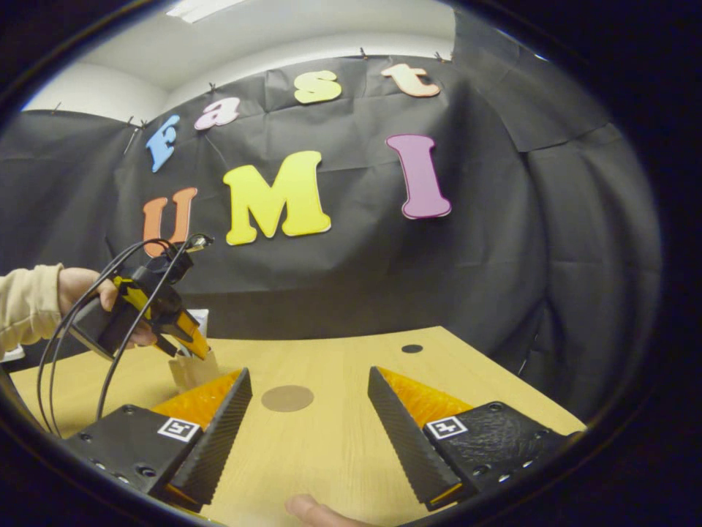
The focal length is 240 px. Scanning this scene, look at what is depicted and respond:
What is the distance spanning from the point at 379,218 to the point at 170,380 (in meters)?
0.706

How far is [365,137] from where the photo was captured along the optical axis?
2.214 ft

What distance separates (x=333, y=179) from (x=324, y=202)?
0.089m

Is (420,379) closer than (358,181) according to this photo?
Yes

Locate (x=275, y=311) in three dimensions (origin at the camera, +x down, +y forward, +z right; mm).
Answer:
(163, 661, -223)

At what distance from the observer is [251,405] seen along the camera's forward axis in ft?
1.005

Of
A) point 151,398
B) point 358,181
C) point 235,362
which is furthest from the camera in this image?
point 358,181

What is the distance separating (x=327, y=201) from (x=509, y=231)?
22.74 inches

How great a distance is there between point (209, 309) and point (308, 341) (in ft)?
1.166

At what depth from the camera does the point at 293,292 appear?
2.163 ft

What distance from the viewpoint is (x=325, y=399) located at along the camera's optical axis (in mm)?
341

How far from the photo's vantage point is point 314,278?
0.656 meters

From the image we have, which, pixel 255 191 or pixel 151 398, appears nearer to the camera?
pixel 151 398

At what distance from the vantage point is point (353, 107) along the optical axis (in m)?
0.694

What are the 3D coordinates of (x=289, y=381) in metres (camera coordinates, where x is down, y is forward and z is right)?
(0.267, 0.401, -0.114)

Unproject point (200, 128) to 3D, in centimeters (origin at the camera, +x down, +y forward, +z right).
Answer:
(-71.5, 72.8, -63.8)

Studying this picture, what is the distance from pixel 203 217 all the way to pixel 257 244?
262 mm

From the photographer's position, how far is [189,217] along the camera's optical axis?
706mm

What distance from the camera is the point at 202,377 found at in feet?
1.013

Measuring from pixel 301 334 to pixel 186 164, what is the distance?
0.909m

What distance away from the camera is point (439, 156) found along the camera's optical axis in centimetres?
62.7

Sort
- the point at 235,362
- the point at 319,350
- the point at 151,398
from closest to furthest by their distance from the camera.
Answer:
the point at 151,398, the point at 235,362, the point at 319,350

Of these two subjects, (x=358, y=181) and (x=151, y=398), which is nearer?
(x=151, y=398)
